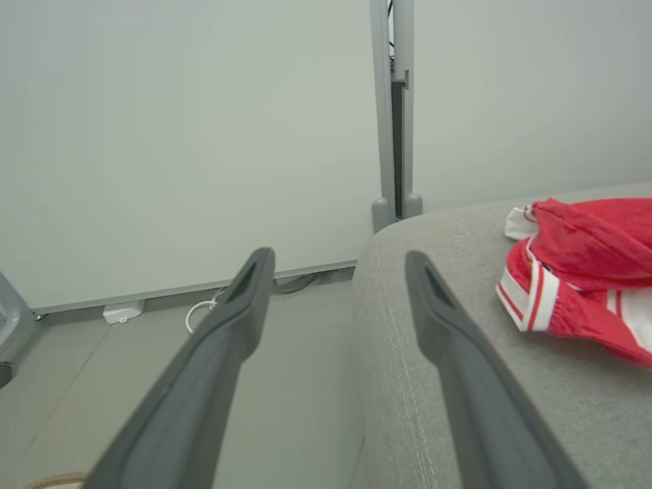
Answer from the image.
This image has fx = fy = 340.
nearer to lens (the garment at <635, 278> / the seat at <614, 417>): the seat
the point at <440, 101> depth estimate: 648 millimetres
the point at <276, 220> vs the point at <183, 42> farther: the point at <276, 220>
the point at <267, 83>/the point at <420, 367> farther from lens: the point at <267, 83>
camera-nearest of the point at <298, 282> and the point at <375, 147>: the point at <375, 147>
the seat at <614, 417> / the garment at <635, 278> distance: 100 millimetres
